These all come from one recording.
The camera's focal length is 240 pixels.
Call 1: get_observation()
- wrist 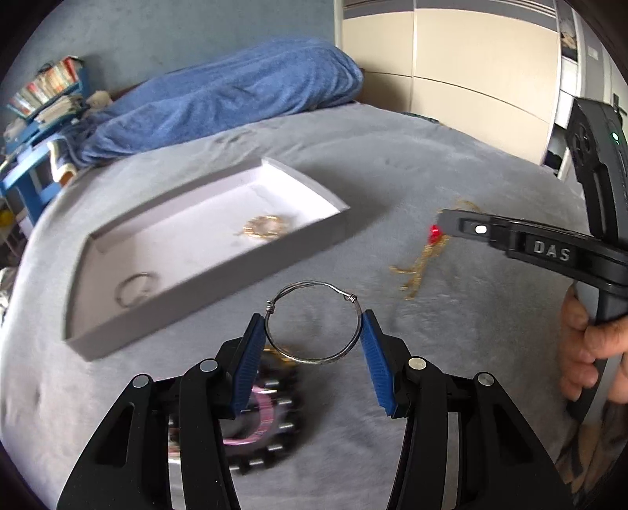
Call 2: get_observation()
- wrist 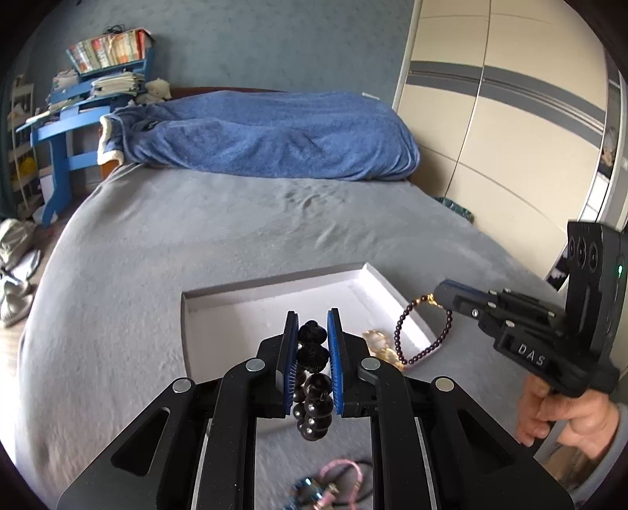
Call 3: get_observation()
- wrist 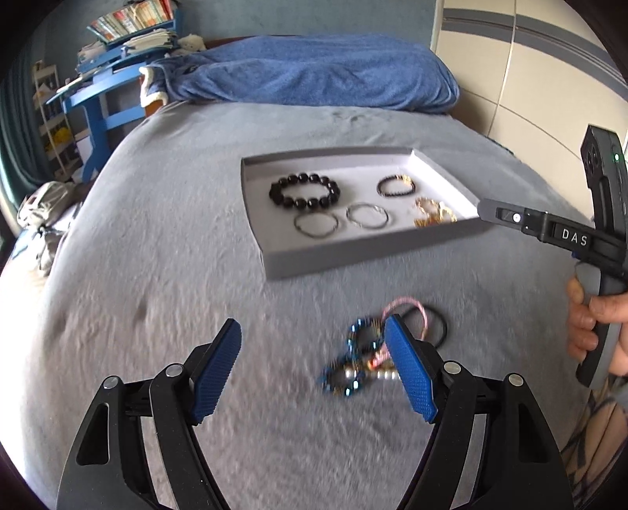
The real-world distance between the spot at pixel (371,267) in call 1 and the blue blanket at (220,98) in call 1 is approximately 91.1 centimeters.
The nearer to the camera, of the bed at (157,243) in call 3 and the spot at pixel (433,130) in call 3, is the bed at (157,243) in call 3.
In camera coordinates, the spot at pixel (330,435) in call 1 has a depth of 11.3 centimeters.
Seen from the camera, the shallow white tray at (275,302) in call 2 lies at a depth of 33.9 centimeters.
